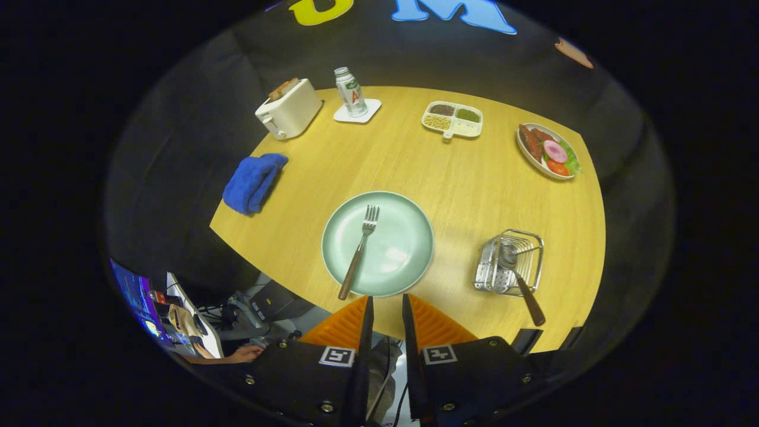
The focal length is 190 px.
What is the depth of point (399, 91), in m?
0.557
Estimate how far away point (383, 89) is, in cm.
58.2
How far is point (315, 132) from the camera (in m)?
0.534
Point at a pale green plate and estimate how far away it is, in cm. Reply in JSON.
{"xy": [402, 237], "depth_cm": 35.3}
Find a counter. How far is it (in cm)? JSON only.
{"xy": [462, 183], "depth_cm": 37.8}
